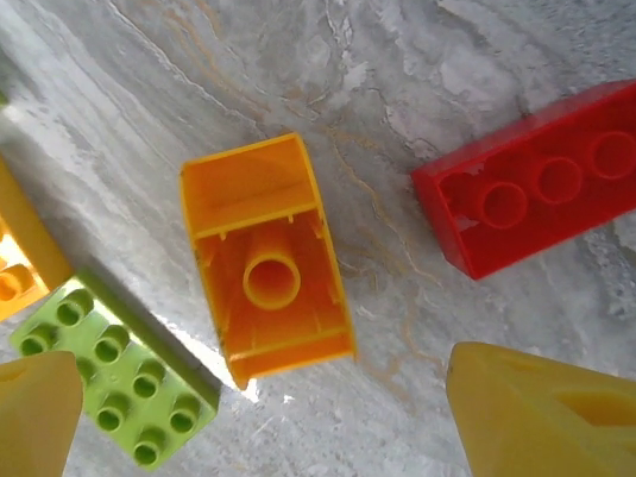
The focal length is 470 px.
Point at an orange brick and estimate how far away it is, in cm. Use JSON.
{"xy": [266, 262], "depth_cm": 11.3}
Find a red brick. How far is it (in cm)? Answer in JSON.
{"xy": [536, 192], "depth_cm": 12.4}
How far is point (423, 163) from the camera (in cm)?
14.6
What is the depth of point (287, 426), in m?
0.16
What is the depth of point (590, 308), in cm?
15.2
